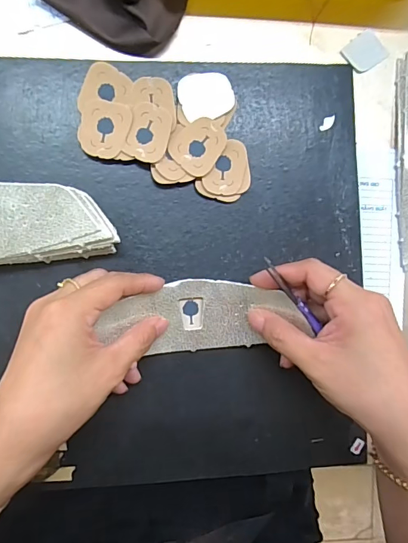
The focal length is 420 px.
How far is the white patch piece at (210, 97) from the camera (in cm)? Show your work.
Endpoints: (176, 97), (235, 97)
Real size: about 4.1 cm
Apparent size = 235 - 176 = 59 px
Distance = focal length * real size / apparent size = 420 * 4.1 / 59 = 29.2 cm
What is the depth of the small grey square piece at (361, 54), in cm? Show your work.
Endpoints: (349, 64), (379, 40)
Real size: about 3.1 cm
Apparent size = sqrt((379 - 349)^2 + (64 - 40)^2) = 38 px
Distance = focal length * real size / apparent size = 420 * 3.1 / 38 = 34.3 cm
